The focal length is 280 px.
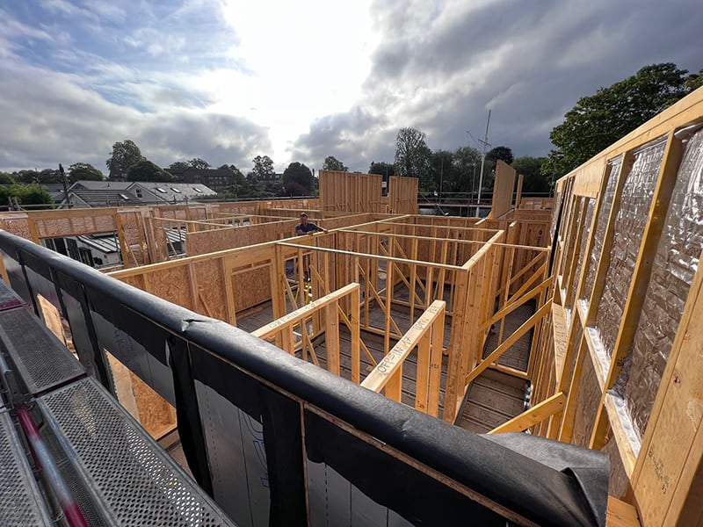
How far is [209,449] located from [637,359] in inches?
70.4

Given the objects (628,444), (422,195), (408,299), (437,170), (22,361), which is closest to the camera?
(628,444)

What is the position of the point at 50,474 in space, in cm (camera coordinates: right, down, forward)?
(-121, 85, 113)

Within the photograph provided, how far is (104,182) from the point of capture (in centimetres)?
3828

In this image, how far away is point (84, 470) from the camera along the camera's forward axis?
41.4 inches

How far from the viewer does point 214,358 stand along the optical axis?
3.25 ft

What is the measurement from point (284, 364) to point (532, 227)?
1102cm

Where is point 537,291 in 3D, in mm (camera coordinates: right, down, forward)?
(3281, 489, 4945)

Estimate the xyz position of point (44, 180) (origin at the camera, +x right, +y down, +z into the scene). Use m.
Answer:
(-60.03, -16.23, 54.75)

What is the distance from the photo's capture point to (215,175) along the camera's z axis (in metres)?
73.9

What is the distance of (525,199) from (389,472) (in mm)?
27530

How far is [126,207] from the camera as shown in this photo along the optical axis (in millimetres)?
11500

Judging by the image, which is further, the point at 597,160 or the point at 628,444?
the point at 597,160

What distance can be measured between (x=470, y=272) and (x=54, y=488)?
4216mm

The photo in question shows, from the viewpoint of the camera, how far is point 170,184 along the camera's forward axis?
138 ft

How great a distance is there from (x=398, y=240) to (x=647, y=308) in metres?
8.09

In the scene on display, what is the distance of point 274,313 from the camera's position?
18.5ft

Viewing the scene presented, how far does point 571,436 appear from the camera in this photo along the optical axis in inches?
74.3

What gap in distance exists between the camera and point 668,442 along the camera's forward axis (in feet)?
2.44

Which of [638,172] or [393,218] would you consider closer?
[638,172]

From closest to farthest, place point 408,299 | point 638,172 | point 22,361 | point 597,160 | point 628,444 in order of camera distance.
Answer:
1. point 628,444
2. point 638,172
3. point 22,361
4. point 597,160
5. point 408,299

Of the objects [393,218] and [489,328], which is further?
[393,218]

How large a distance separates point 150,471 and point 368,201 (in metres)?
14.9
